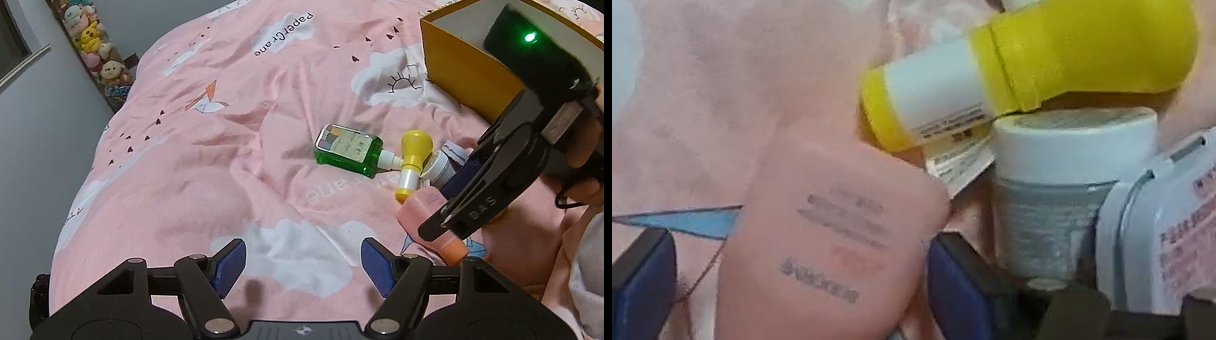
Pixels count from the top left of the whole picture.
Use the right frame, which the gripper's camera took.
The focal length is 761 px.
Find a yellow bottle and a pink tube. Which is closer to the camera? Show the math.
Yellow bottle: pixel (1057, 33), depth ≈ 16.7 cm
Pink tube: pixel (826, 255), depth ≈ 13.8 cm
Comparison: 13.8 < 16.7
Closer to the camera: pink tube
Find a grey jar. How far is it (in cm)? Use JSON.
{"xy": [1045, 194], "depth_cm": 14.8}
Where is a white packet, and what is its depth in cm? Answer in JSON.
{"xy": [1206, 214], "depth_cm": 13.2}
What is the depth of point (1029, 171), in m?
0.151
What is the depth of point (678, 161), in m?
0.186
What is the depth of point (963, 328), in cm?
10.9
